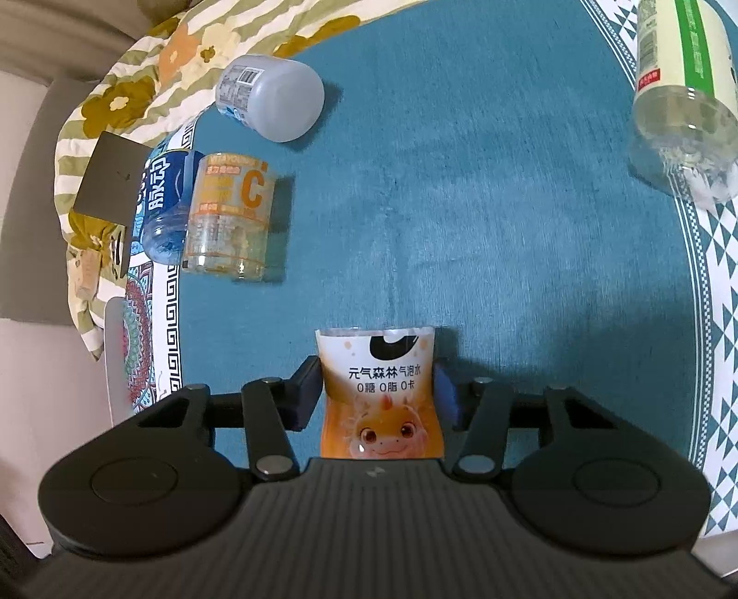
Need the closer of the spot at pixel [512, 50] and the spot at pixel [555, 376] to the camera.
spot at pixel [555, 376]
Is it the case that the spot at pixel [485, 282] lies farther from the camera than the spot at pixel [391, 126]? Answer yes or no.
No
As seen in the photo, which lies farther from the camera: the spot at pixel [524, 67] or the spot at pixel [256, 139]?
spot at pixel [256, 139]
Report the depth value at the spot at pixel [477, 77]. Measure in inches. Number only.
7.1
